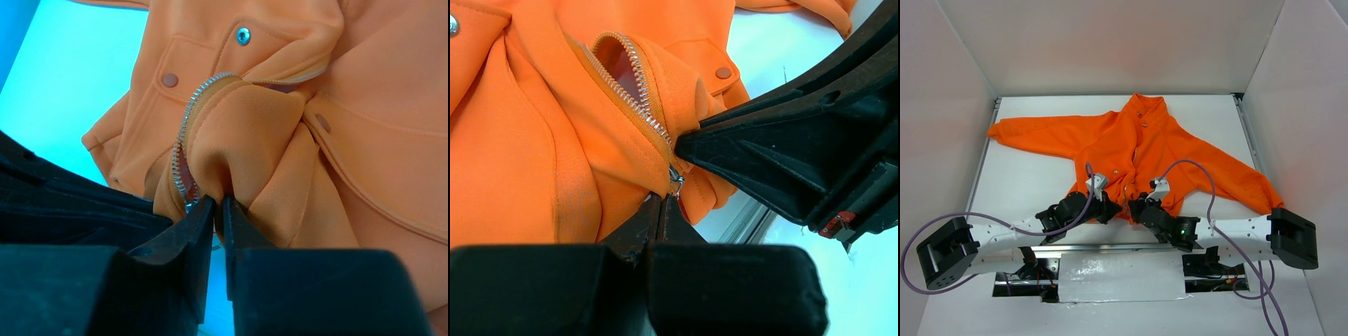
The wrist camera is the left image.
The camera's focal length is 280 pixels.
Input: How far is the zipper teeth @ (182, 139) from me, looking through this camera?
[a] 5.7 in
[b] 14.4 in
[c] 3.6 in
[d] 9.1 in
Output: a
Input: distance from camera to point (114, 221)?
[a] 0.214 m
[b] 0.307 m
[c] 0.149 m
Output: c
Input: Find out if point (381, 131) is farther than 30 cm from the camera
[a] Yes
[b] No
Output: b
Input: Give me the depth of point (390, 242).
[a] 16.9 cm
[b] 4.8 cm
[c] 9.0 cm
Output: a
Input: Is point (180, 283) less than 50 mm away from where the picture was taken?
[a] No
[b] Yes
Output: a
